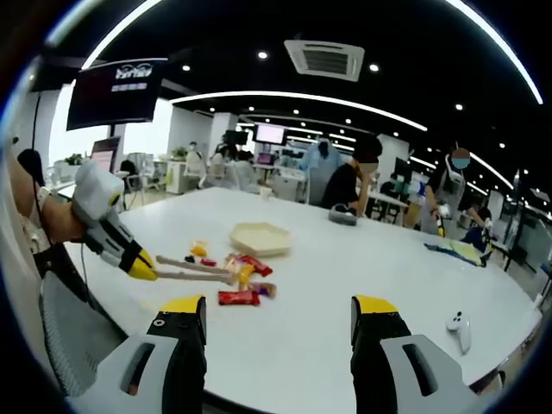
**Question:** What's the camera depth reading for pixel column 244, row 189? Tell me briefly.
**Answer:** About 7 feet from the camera.

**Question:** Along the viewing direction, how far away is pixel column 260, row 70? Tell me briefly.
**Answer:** Its depth is about 9 feet.

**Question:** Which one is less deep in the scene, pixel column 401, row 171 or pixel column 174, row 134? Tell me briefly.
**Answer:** Closer: pixel column 401, row 171

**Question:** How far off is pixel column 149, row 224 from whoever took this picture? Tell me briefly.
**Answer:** Pixel column 149, row 224 sits about 2 feet away.

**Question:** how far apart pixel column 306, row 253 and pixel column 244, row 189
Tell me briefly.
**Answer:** Close to 6 feet.

